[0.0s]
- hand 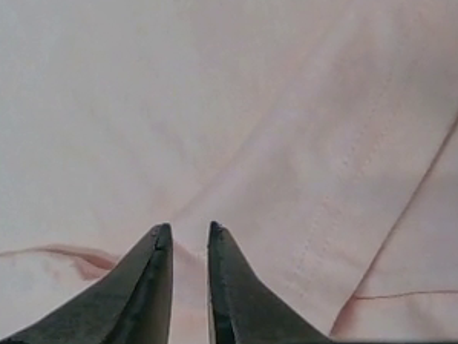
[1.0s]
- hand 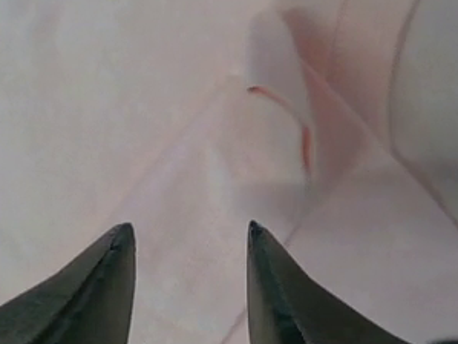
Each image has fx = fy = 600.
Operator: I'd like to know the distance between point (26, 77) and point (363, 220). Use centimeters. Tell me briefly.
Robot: 13.5 centimeters
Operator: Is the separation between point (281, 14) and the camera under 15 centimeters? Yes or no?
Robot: no
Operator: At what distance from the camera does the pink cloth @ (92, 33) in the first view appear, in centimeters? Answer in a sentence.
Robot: I'd estimate 26.3 centimeters.
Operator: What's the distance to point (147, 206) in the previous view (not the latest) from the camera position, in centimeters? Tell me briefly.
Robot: 27.0 centimeters, roughly.
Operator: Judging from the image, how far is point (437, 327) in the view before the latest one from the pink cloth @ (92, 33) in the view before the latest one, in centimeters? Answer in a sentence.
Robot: It's about 18.4 centimeters.
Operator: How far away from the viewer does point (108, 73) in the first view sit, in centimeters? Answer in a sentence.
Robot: The camera is 26.4 centimeters from point (108, 73) in the first view.
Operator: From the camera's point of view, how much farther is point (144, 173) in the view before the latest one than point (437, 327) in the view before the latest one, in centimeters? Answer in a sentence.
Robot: That's about 4.7 centimeters.
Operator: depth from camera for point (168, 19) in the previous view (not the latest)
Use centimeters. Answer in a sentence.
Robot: It's about 24.3 centimeters away.
